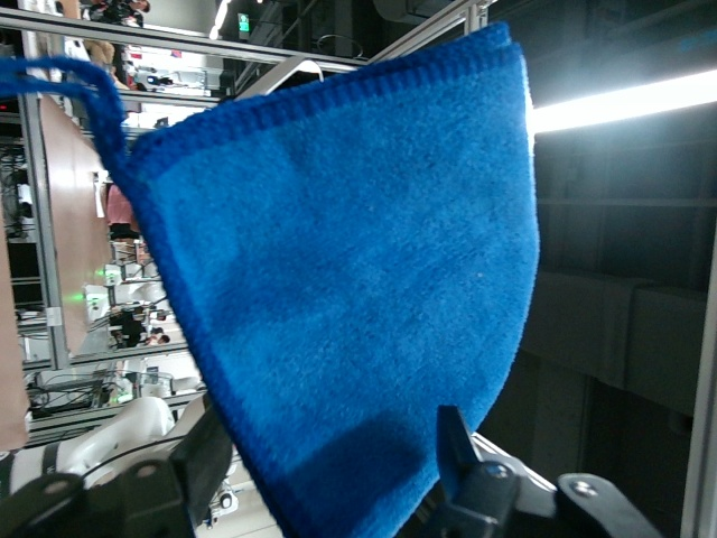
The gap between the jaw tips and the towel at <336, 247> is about 82 millimetres.
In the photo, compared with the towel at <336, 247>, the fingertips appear lower.
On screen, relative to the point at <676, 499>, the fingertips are higher.
